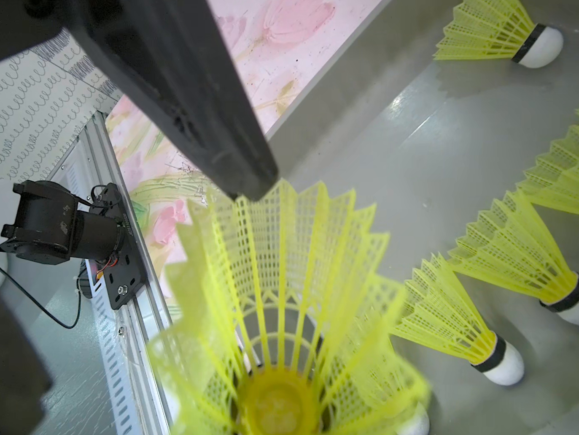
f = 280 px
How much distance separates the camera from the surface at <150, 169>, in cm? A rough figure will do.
The surface at <150, 169> sits 44 cm from the camera.
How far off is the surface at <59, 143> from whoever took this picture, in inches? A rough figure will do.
Measured from the camera, the surface at <59, 143> is 23 in away.
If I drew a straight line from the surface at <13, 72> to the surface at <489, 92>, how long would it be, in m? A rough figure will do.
The vector from the surface at <13, 72> to the surface at <489, 92> has a length of 0.70 m.
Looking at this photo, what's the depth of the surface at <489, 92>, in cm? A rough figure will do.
From where the picture was taken, the surface at <489, 92> is about 24 cm away.
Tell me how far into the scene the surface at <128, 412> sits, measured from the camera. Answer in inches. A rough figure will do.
From the viewpoint of this photo, the surface at <128, 412> is 14 in away.
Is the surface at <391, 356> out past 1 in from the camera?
Yes.
